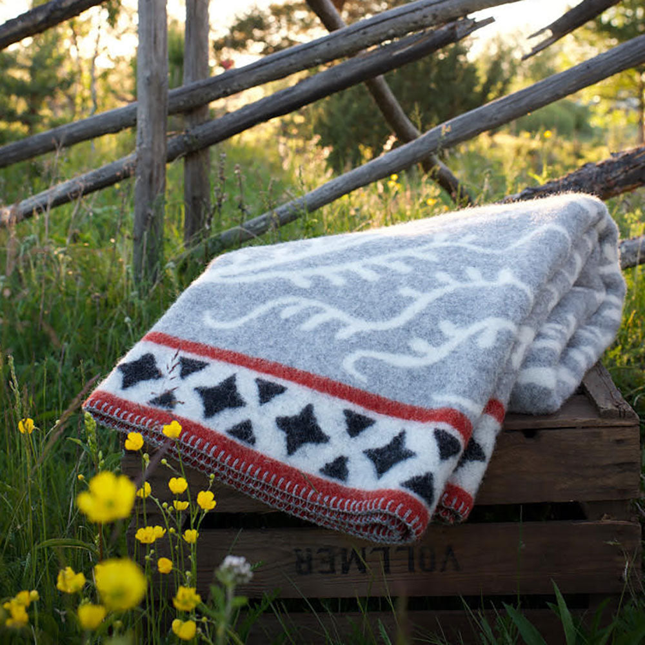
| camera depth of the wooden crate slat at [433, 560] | 116.1 cm |
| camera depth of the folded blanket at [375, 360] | 113.6 cm |
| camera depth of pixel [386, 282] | 122.7 cm |
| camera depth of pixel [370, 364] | 113.3 cm |
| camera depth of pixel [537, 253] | 119.6 cm |
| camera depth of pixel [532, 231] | 124.5 cm |
